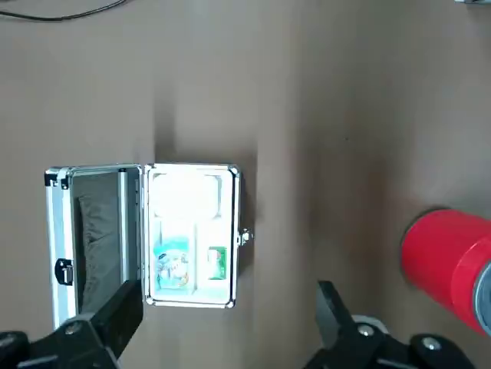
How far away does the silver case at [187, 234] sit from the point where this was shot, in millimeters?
541 millimetres

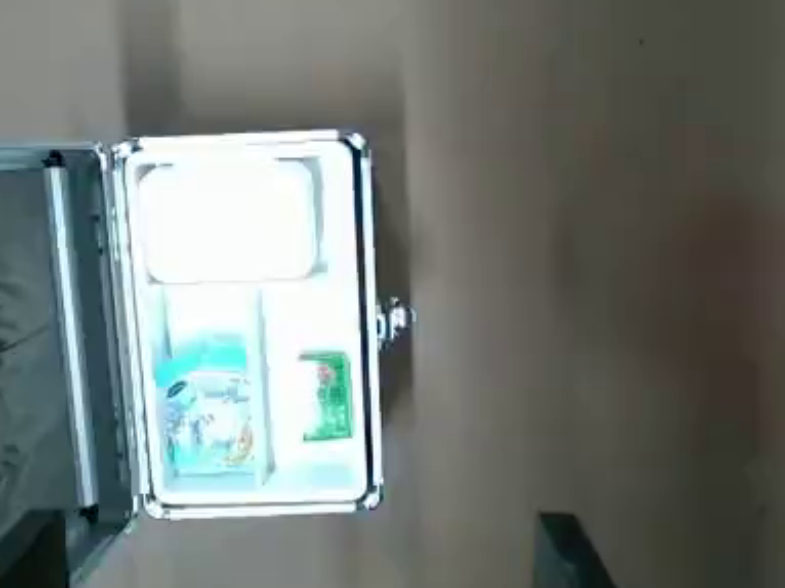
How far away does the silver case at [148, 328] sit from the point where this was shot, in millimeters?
529 millimetres

